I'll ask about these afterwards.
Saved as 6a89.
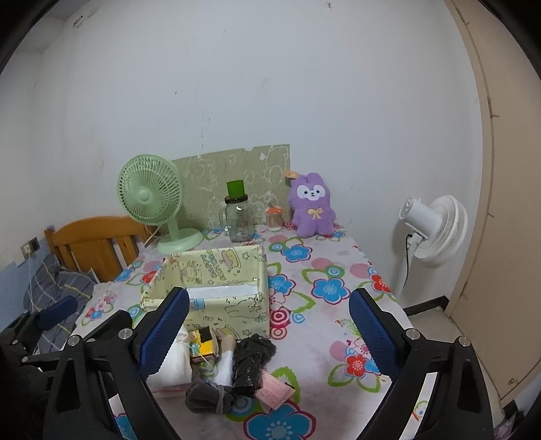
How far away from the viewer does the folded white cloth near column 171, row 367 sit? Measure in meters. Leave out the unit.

0.203

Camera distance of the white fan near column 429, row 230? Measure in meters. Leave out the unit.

0.587

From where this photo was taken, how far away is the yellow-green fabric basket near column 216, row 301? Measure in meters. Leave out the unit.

0.266

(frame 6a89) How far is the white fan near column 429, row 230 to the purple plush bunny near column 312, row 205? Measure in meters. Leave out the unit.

0.453

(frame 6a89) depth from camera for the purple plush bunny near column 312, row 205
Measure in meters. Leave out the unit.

0.627

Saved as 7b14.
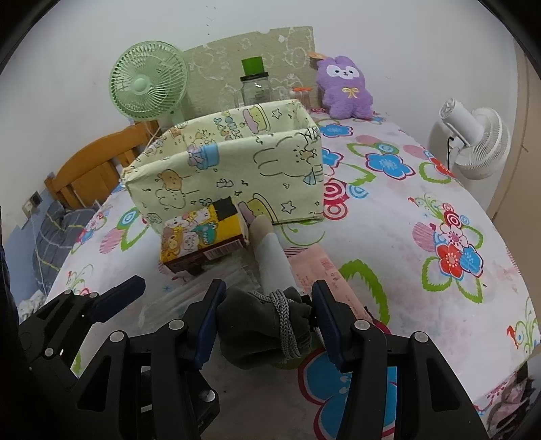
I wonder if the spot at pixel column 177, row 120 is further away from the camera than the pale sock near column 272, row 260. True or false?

True

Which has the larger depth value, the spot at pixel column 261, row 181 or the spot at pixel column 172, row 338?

spot at pixel column 261, row 181

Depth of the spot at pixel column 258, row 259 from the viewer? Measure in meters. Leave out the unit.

0.169

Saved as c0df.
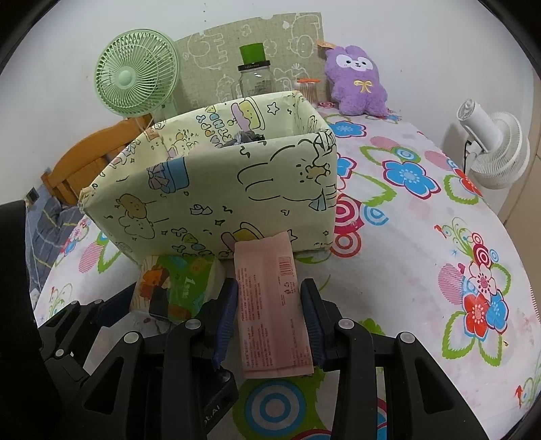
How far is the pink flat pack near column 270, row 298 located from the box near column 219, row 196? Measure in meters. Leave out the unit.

0.066

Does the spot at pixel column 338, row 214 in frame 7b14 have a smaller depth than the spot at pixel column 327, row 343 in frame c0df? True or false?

False

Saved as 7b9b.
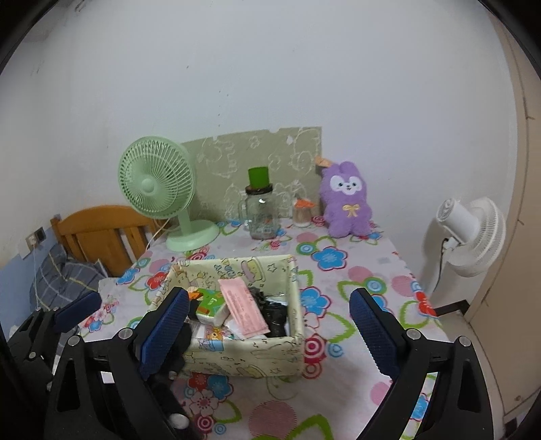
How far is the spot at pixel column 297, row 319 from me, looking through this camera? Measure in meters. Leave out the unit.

0.208

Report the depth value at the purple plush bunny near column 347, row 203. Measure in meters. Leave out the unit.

0.512

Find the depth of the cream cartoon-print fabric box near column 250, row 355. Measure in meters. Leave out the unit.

0.193

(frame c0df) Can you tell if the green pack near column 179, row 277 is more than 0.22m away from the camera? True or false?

False

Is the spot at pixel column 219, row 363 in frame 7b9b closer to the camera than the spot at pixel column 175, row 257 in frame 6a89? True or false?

True

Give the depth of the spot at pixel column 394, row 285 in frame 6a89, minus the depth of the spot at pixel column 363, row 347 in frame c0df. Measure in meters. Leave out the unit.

0.855

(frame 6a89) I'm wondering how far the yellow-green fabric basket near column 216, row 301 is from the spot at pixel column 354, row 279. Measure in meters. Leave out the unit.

0.303

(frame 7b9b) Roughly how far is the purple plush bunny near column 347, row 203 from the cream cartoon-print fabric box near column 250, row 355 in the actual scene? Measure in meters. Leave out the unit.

0.440

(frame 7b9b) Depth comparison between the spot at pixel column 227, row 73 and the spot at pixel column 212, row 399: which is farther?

spot at pixel column 227, row 73

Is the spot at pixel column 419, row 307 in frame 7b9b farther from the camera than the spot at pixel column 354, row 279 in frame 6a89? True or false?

False

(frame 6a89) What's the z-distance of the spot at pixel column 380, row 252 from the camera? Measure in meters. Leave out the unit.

0.836

